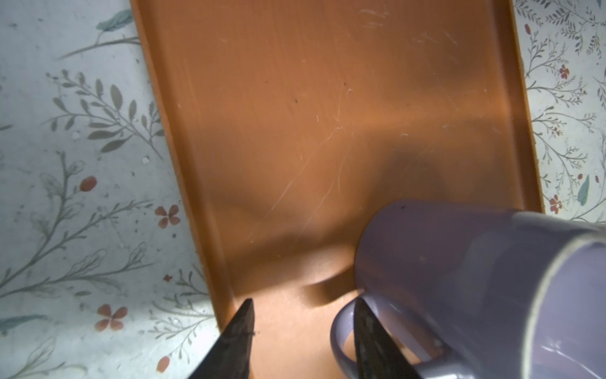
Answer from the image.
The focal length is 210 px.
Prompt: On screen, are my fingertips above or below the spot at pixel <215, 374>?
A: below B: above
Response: B: above

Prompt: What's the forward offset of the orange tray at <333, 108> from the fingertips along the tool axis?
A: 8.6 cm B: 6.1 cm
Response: A: 8.6 cm

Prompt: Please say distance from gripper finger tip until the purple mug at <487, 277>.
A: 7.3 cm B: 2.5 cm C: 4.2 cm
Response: A: 7.3 cm

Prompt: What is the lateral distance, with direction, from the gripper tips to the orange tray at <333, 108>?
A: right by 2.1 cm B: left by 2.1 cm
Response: A: right by 2.1 cm

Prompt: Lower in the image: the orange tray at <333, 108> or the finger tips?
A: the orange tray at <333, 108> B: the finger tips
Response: B: the finger tips

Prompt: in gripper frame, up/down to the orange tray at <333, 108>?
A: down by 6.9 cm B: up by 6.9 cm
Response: B: up by 6.9 cm

